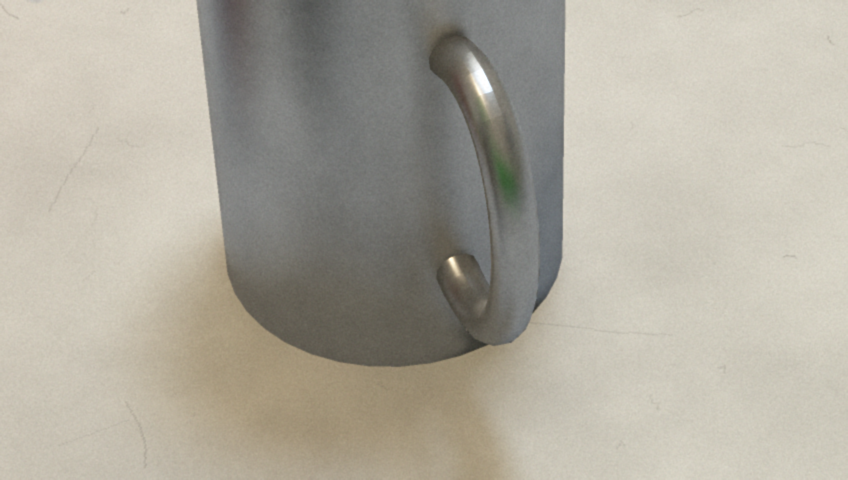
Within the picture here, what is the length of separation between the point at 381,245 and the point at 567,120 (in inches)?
4.04

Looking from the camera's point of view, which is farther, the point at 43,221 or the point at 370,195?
the point at 43,221

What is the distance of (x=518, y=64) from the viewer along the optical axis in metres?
0.527

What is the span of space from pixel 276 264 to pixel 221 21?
64 millimetres

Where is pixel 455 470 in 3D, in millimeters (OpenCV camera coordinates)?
(7, 50, 547)

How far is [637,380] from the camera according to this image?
1.855 feet

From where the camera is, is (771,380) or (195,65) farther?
(195,65)

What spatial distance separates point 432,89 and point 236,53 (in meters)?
0.042

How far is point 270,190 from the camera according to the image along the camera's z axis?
545 millimetres

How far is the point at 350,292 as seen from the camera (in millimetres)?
556

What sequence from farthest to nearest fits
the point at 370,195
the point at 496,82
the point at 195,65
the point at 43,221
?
the point at 195,65 > the point at 43,221 > the point at 370,195 > the point at 496,82

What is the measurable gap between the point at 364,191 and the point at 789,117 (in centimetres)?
14.3

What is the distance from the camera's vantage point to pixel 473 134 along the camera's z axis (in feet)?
1.631

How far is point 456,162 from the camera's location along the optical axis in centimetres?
53.3

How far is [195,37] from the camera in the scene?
0.661 meters

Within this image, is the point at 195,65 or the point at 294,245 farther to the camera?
the point at 195,65

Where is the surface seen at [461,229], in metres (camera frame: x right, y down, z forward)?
(0.008, -0.002, 0.546)

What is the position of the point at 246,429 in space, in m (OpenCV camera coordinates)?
(-0.039, 0.042, 0.558)

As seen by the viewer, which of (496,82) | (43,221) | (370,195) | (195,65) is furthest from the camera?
(195,65)

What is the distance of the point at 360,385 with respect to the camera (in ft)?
1.860

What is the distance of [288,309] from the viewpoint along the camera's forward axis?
1.865 feet

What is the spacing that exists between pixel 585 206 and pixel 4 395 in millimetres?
146

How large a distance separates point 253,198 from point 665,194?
0.112m
